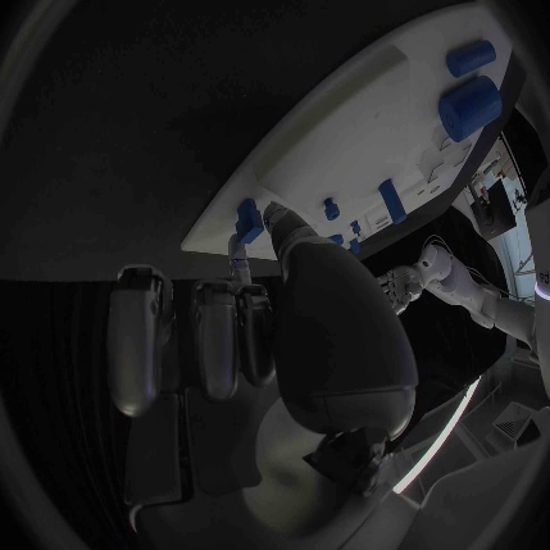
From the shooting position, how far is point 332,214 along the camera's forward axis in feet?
0.490

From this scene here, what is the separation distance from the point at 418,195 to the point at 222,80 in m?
0.337

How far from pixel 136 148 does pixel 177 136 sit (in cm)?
2.7

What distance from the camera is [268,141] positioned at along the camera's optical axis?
9.7 centimetres

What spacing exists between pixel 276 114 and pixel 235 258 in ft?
0.316

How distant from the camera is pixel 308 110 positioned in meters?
0.082

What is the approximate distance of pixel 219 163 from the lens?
108mm

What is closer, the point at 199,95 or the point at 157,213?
the point at 199,95

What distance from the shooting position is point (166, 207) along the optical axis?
121 mm

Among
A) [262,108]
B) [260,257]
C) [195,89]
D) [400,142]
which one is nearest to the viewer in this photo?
[195,89]

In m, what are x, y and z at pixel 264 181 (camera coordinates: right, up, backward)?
(-0.007, 0.050, -0.107)

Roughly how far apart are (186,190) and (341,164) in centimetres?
12.1

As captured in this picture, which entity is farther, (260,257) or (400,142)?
(260,257)

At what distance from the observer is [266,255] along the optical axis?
27.5cm

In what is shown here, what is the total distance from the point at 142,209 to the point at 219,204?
67 mm

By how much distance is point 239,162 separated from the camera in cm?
11.3

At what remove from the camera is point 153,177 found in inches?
3.67

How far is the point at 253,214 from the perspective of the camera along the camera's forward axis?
134 millimetres

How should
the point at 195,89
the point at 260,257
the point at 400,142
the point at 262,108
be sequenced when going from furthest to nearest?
1. the point at 260,257
2. the point at 400,142
3. the point at 262,108
4. the point at 195,89

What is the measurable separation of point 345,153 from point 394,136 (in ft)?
0.149

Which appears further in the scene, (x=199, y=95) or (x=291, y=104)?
(x=291, y=104)

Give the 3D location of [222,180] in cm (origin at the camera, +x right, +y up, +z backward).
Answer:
(-4.1, 5.9, -12.2)

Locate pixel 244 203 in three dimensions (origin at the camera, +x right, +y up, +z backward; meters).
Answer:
(-0.026, 0.048, -0.138)
